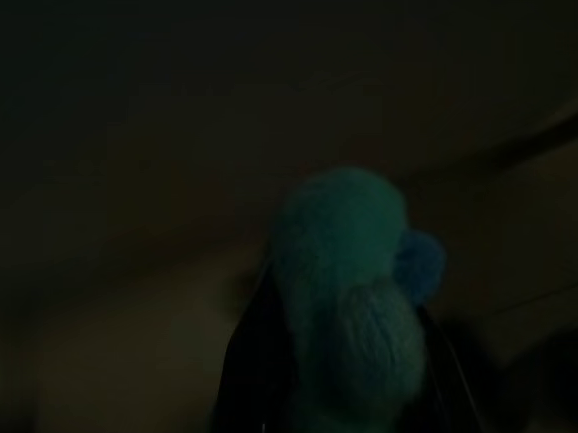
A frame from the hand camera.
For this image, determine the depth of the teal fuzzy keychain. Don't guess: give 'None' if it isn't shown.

0.066 m

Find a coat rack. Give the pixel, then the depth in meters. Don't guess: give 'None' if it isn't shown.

None

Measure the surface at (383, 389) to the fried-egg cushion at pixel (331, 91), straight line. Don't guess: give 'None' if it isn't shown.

None

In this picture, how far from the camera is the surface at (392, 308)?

0.063 m

